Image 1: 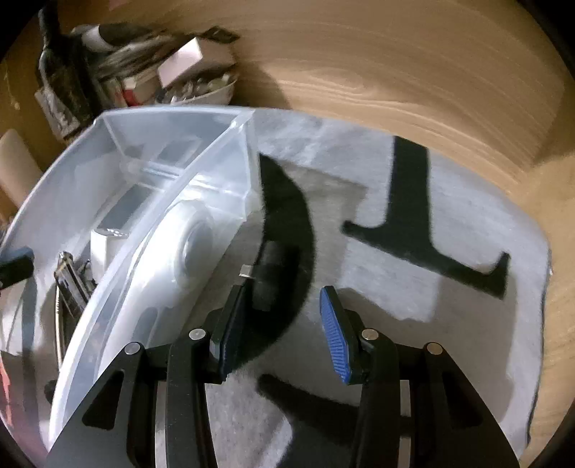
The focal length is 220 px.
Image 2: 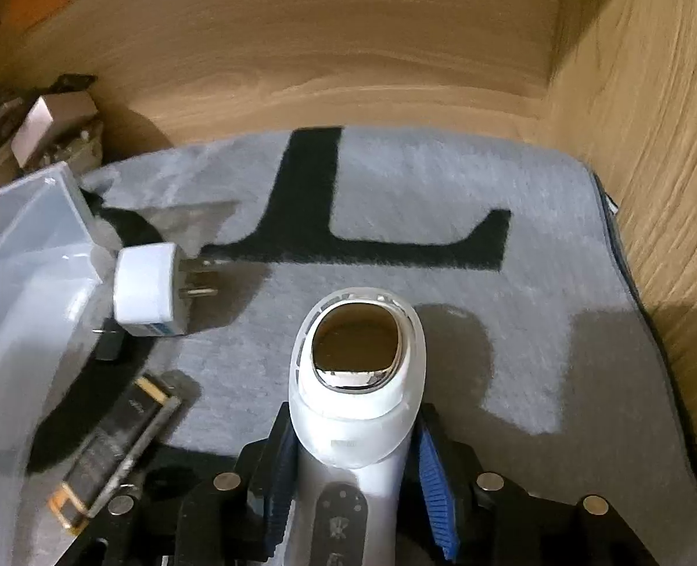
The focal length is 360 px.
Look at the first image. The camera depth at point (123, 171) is 0.176 meters.
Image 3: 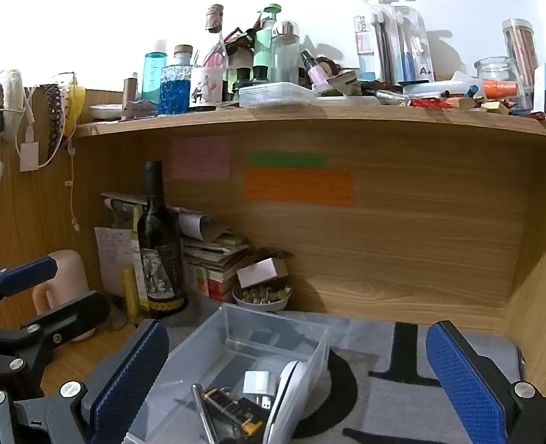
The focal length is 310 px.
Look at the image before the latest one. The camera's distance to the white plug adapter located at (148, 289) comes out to 0.137 meters.
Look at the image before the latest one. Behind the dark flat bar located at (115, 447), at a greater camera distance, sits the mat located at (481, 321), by 0.043 meters.
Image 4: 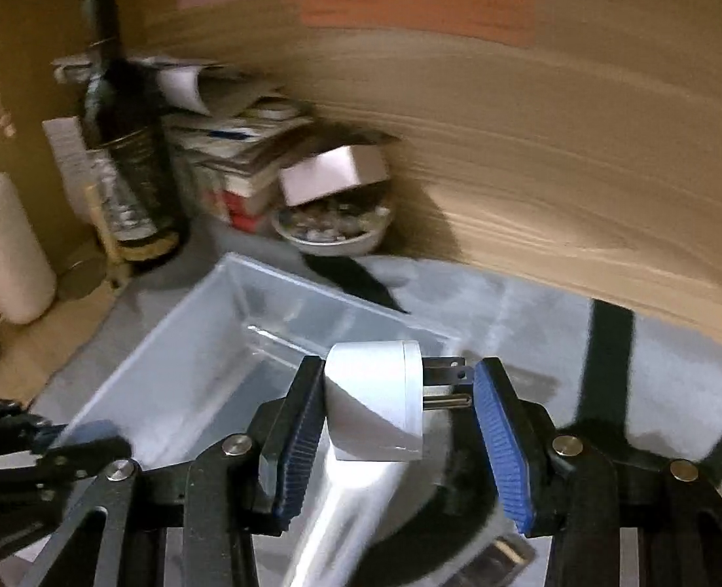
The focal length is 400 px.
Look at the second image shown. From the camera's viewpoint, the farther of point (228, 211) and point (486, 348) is point (228, 211).
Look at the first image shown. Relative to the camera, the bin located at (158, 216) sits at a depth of 0.068 meters.
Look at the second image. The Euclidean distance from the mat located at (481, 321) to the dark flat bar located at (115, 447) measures 0.163 meters.
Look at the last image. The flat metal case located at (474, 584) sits 0.167 meters from the camera.
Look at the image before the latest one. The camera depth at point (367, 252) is 0.527 meters.
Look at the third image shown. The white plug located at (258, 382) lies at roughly 0.329 meters from the camera.
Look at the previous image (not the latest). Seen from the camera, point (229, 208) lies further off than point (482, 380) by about 0.550 meters.
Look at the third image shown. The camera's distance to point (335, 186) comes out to 0.524 meters.
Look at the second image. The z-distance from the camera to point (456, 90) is 0.271 meters.
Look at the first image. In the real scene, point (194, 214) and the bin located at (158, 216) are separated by 0.040 meters, point to point.
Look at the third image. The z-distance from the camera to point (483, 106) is 0.244 meters.
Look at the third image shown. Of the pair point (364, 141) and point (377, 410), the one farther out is point (364, 141).
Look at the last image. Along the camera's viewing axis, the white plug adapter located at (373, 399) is 0.112 meters out.
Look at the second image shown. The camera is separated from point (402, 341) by 0.103 meters.
